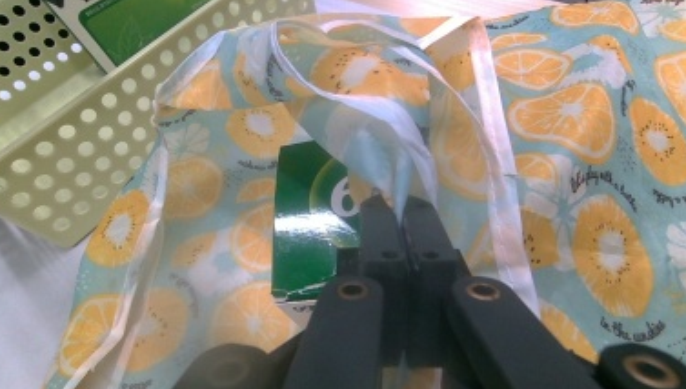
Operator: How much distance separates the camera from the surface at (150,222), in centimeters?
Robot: 23cm
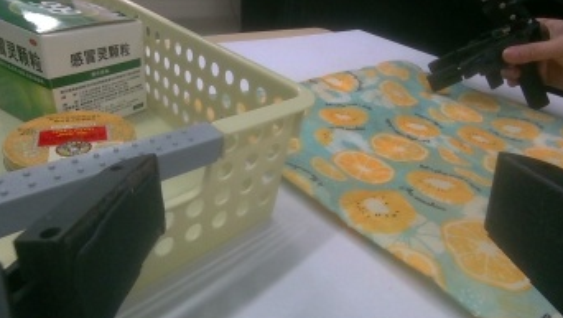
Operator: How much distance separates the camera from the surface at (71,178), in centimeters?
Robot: 10cm
